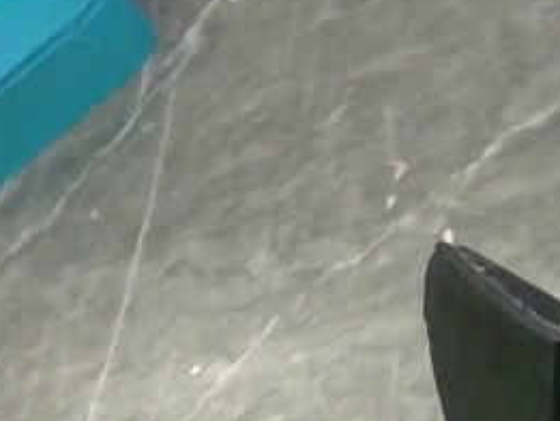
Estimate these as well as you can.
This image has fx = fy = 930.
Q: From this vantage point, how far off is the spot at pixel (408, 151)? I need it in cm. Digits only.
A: 43.1
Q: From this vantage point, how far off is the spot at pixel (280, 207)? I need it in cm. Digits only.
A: 44.6
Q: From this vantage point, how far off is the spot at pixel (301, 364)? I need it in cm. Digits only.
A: 41.5
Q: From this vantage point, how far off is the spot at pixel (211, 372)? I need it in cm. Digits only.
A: 43.1
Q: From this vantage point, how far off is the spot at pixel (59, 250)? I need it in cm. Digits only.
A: 49.1
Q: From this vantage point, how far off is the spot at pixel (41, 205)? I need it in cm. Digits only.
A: 50.7
